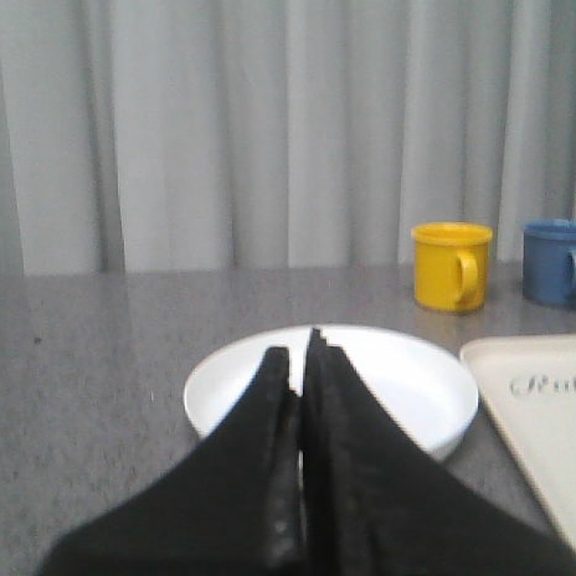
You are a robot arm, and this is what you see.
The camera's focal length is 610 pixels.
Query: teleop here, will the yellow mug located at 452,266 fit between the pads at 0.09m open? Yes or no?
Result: yes
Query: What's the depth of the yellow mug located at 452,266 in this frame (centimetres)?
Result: Looking through the camera, the yellow mug located at 452,266 is about 55.5cm away.
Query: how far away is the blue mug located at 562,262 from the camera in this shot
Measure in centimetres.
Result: The blue mug located at 562,262 appears at a camera distance of 56.1cm.
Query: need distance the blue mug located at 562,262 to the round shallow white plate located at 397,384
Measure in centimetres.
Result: In the real scene, the blue mug located at 562,262 and the round shallow white plate located at 397,384 are separated by 23.3cm, point to point.
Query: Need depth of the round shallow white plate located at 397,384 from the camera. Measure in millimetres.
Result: Along the camera's viewing axis, the round shallow white plate located at 397,384 is 427mm out.
